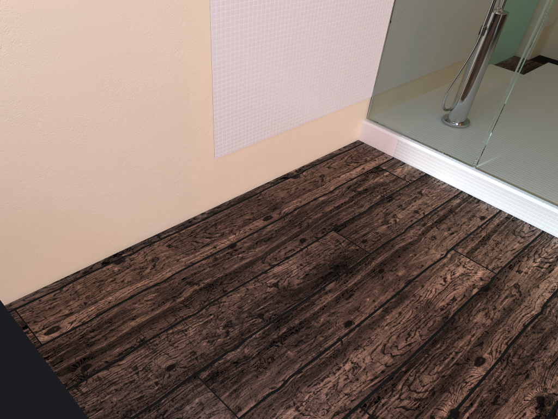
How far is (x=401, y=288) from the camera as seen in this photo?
1894 millimetres

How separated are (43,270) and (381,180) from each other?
1.61 metres

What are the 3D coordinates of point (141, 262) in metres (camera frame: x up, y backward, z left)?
(-0.13, -1.91, 0.54)

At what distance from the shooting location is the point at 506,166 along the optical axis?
224 centimetres

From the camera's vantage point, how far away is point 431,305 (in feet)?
6.02

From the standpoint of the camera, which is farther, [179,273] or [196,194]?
[196,194]

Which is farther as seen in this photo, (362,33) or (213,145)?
(362,33)

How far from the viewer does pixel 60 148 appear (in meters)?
1.50

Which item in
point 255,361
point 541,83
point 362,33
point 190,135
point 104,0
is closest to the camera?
point 104,0

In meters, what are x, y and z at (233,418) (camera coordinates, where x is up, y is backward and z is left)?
(-0.57, -1.46, 0.14)

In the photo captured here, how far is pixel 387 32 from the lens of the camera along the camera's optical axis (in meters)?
2.38

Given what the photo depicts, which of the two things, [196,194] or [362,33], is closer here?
[196,194]

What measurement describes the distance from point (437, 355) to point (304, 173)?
116cm

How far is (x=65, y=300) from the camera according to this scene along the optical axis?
1.74 meters

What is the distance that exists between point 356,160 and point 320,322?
115 cm

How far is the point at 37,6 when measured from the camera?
4.08 ft

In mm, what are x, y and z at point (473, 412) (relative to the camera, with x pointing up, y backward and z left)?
(-578, -1519, -611)

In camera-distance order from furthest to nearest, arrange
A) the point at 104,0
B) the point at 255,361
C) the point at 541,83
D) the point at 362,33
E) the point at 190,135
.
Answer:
the point at 362,33
the point at 541,83
the point at 190,135
the point at 255,361
the point at 104,0

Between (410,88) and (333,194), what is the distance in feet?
2.19

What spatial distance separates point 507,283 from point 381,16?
1.34 metres

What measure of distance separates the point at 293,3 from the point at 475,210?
1272mm

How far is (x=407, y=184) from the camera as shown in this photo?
2.46 metres

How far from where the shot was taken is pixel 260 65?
6.25ft
